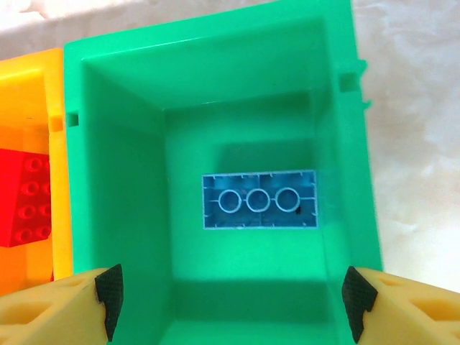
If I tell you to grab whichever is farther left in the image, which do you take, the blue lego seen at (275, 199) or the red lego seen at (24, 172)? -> the red lego
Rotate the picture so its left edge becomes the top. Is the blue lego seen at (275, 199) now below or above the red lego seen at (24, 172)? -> below
